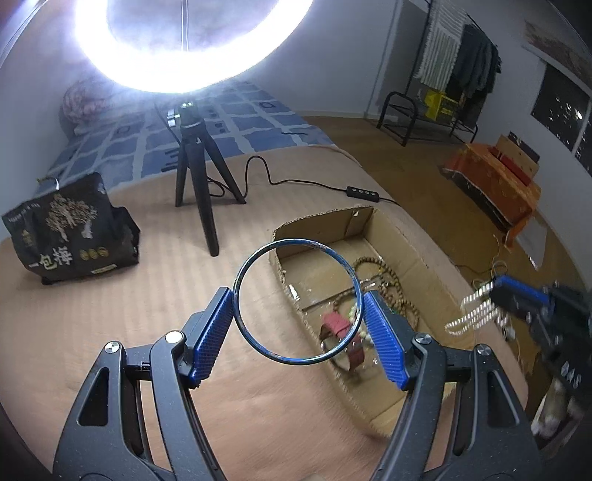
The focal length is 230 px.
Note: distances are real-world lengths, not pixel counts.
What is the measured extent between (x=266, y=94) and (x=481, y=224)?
1.424 m

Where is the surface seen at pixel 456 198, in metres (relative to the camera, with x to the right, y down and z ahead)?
(1.009, -0.220, 1.178)

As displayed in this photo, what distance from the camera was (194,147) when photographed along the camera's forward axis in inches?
9.56

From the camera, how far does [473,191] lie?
1.205 metres

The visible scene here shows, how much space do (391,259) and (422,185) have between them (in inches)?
44.10

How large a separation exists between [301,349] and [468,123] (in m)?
2.629

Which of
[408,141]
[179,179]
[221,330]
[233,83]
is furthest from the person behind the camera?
[408,141]

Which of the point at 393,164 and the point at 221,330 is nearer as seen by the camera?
the point at 221,330

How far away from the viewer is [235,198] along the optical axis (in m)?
0.392

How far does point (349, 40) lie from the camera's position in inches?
48.53

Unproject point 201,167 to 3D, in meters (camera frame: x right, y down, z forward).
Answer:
(-0.119, -0.082, 0.258)

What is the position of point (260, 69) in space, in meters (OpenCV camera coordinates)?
(-0.239, -1.083, 1.211)

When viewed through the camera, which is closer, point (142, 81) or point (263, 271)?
point (142, 81)

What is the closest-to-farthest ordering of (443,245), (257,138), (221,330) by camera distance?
(221,330) → (257,138) → (443,245)

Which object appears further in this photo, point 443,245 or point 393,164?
point 393,164

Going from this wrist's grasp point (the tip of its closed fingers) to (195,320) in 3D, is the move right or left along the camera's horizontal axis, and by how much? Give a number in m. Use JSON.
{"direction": "left", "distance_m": 0.042}

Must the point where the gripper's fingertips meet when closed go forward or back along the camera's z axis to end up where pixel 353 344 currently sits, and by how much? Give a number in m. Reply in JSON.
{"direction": "forward", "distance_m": 0.057}

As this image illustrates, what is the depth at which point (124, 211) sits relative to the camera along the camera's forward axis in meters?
0.250

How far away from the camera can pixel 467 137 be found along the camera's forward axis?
221.4cm

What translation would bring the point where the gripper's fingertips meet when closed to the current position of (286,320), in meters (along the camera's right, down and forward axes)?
(-0.012, 0.068, 0.126)

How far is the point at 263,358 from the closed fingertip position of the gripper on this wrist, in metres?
0.142

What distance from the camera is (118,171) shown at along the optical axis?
1.369ft

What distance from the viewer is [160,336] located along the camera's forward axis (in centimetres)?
21.4

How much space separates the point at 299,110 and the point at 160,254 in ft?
5.373

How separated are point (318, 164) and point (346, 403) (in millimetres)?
463

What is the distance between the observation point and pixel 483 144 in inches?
50.37

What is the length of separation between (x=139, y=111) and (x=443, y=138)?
2.773 meters
